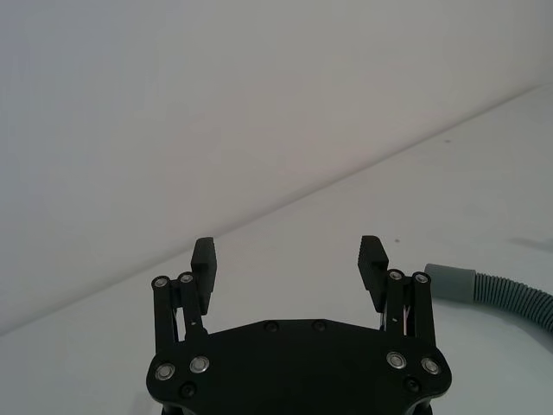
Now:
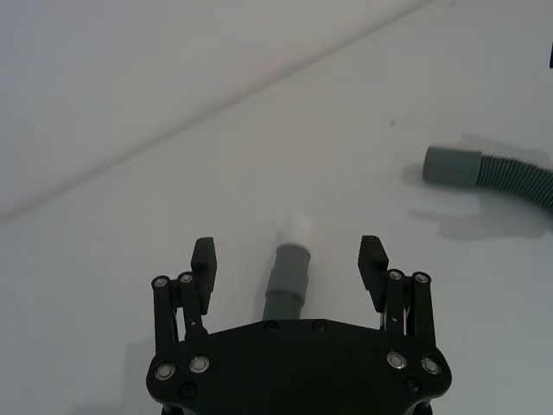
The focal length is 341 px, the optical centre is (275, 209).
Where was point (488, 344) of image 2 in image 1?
out of view
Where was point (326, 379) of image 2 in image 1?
on the gripper
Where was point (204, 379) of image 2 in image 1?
on the gripper
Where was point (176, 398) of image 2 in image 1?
on the gripper
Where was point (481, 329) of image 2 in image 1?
out of view
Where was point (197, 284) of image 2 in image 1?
on the gripper
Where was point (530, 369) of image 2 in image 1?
out of view
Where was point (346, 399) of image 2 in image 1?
on the gripper
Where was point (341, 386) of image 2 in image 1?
on the gripper
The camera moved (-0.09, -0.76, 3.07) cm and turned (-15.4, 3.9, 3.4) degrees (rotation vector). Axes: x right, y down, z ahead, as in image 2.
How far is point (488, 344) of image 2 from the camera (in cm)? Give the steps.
In image 1: out of view, so can't triangulate
Estimated depth ~ 23.5 cm
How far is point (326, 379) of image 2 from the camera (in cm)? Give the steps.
In image 1: it moves with the camera, so can't triangulate
Estimated depth ~ 9.5 cm
